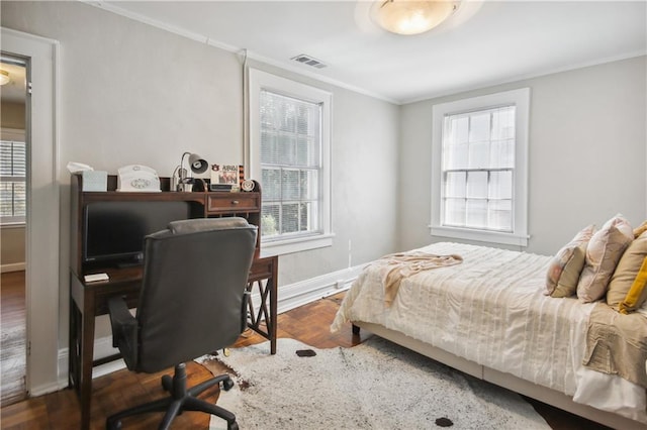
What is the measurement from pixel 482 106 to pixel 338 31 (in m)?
2.29

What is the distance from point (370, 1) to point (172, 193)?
6.11 feet

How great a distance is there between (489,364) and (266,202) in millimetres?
2390

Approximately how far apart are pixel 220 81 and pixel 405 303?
7.87 feet

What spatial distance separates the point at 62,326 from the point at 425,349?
7.93ft

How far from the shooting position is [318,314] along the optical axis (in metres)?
3.42

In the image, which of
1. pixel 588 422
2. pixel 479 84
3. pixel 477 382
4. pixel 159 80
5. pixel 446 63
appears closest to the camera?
pixel 588 422

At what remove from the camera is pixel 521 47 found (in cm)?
303

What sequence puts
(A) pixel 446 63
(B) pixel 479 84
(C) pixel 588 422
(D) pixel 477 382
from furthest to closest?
1. (B) pixel 479 84
2. (A) pixel 446 63
3. (D) pixel 477 382
4. (C) pixel 588 422

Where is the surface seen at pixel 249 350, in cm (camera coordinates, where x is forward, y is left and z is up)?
(263, 57, -105)

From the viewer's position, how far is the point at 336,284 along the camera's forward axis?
4.13 meters

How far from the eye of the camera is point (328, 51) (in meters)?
3.15

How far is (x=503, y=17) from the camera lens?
249cm

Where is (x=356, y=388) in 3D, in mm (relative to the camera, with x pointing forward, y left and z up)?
(2131, -205, -1084)

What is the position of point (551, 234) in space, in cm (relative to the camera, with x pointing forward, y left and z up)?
(371, -248, -21)

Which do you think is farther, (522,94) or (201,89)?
(522,94)

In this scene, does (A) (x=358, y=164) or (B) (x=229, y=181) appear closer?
(B) (x=229, y=181)

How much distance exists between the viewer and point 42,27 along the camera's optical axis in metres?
2.10

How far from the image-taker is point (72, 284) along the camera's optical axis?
7.19ft

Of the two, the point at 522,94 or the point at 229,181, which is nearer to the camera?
the point at 229,181

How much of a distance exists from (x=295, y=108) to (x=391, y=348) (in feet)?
8.45

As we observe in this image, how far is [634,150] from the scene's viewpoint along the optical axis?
3189 mm

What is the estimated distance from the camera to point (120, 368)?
2.41 meters
